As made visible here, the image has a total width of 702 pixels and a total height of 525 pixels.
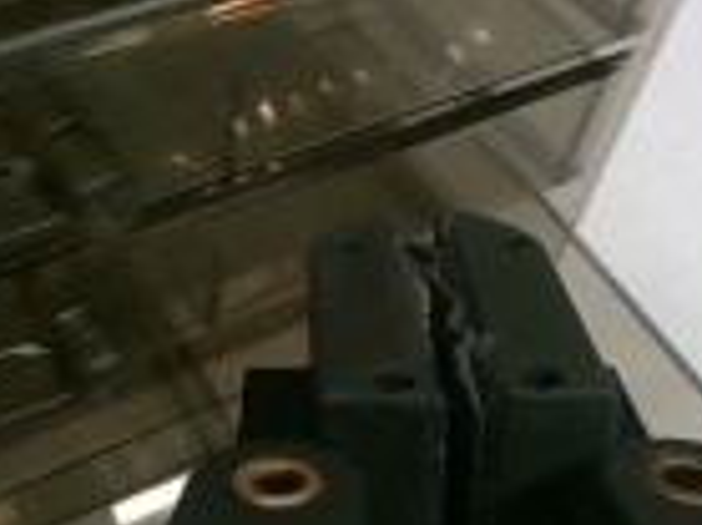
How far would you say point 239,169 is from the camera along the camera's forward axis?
0.149 meters

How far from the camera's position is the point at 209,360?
0.636ft

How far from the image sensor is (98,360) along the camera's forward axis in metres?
0.145

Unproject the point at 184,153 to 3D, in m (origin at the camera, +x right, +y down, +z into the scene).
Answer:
(-0.022, -0.014, 0.140)

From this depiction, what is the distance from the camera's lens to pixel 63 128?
123mm

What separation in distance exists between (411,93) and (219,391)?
0.227 ft

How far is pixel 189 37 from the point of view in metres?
0.127

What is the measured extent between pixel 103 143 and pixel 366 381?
5.6 centimetres

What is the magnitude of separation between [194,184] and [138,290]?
0.022 m

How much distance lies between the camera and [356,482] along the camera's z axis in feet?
0.241

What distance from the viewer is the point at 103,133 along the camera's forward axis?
0.127m

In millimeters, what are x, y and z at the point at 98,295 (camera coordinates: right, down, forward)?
(-35, 5, 152)

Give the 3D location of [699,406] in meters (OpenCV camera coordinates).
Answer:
(0.071, 0.029, 0.226)

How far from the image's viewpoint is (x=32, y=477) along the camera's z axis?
0.596 ft

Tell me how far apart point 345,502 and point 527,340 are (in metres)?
0.023

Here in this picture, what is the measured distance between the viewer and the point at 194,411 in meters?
0.196

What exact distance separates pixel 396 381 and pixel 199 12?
60 mm

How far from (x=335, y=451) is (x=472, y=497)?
0.012 meters
